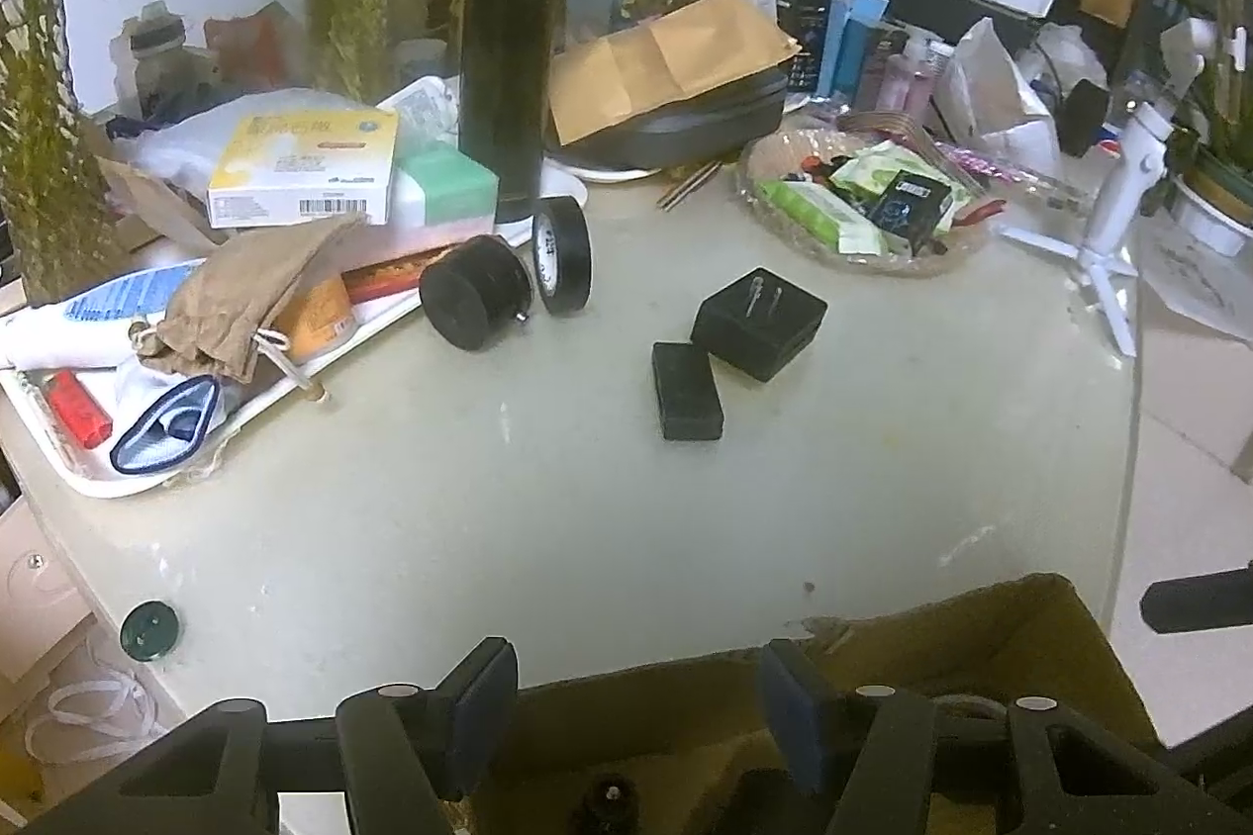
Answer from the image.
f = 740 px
> check: width of the small black box located at x=757, y=321 < 9 cm? Write 1 for yes and 0 for no.
1
> How far off is the small black box located at x=757, y=321 from whoever took this picture? (in cm) Number only.
40.9
> If you stretched a string from the cluttered white tray located at x=87, y=473 straight to the black tape roll located at x=559, y=245, how long would it be? (in cm) Number only.
29.3
> Where along the depth axis is the cluttered white tray, counting from the camera? (in cm) Number only.
30.3
